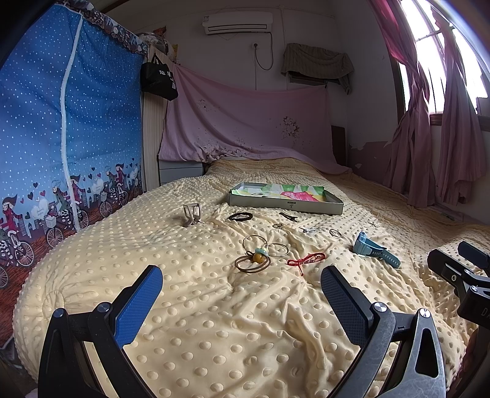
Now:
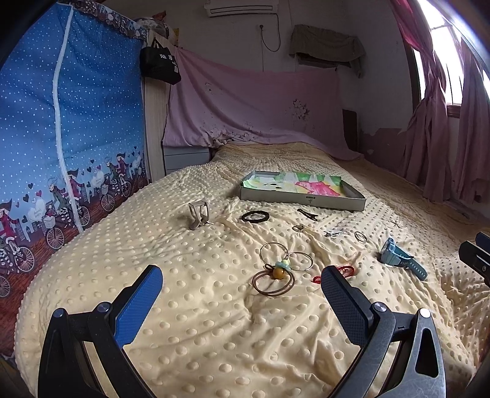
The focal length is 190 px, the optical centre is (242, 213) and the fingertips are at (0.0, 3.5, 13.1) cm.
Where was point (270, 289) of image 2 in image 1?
[249, 268]
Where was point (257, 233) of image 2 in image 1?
[240, 228]
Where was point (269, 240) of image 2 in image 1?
[251, 233]
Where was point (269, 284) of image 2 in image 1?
[249, 266]
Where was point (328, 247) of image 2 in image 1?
[302, 239]
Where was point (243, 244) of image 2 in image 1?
[228, 236]
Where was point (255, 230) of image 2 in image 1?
[239, 226]
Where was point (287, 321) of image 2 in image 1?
[261, 289]
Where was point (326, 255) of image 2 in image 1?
[300, 244]
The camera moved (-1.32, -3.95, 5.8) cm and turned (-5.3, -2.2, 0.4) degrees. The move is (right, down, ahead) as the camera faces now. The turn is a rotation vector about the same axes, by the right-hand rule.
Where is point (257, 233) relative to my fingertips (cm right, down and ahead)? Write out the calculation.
Same point in image 1: (240, 228)
Lens distortion: small
With the camera's turn undone = (240, 228) rotated by (5.3, 2.2, -0.4) degrees = (247, 210)
Shift in y = 210 - 233 = -23 px
Pixels from centre = 210 - 213 = -3 px
Depth = (focal length × move down - pixels from centre × move ahead) / shift = (190 × (-3.95) - (-3) × 5.8) / (-23) = (-750.5 - (-17.4)) / (-23) = -733.1 / (-23) = 31.9 cm
Right of the camera = (x - centre x) × depth / focal length = (257 - 242) × 31.9 / 190 = 2.5 cm
Down from the camera = (y - centre y) × depth / focal length = (233 - 213) × 31.9 / 190 = 3.4 cm
From the fingertips = (right, down, depth) - fingertips = (2.5, 3.4, 31.9) - (0.0, 3.5, 13.1) = (2.5, -0.1, 18.8) cm
Would closing now pinch that exact spot? no
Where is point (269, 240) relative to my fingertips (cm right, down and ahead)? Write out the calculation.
Same point in image 1: (251, 233)
Lens distortion: small
With the camera's turn undone = (251, 233) rotated by (5.3, 2.2, -0.4) degrees = (258, 215)
Shift in y = 215 - 240 = -25 px
Pixels from centre = 215 - 213 = 2 px
Depth = (focal length × move down - pixels from centre × move ahead) / shift = (190 × (-3.95) - 2 × 5.8) / (-25) = (-750.5 - 11.6) / (-25) = -762.1 / (-25) = 30.5 cm
Right of the camera ≈ 4.5 cm
Down from the camera ≈ 4.4 cm
From the fingertips = (right, down, depth) - fingertips = (4.5, 4.4, 30.5) - (0.0, 3.5, 13.1) = (4.5, 0.9, 17.4) cm
Would closing now pinch that exact spot? no
